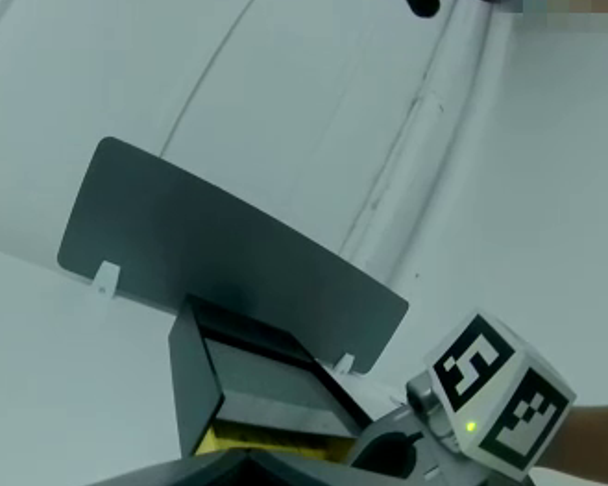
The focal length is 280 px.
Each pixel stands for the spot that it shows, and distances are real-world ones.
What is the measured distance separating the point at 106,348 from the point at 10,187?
43.1 centimetres

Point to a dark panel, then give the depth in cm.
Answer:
(228,255), 50.2 cm

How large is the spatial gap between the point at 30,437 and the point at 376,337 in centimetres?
74.8

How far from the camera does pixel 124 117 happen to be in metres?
0.482

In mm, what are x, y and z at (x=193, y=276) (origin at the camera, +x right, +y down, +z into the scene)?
(-200, 56, 477)

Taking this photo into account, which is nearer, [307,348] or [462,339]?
[462,339]

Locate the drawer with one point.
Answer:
(254,435)

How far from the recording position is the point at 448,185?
87.4cm

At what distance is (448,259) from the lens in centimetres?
88.7

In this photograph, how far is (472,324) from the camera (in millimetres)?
181

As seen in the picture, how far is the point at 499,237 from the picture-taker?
0.919 meters

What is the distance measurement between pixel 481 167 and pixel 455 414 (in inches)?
39.45

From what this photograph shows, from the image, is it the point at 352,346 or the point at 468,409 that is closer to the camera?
the point at 468,409

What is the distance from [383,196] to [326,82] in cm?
31.7

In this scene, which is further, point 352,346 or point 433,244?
point 433,244

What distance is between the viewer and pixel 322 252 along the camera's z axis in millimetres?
596

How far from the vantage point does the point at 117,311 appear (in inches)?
14.43

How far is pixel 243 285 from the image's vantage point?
1.728ft

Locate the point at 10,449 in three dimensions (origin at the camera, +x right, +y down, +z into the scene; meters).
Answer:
(-0.186, 0.124, 0.083)
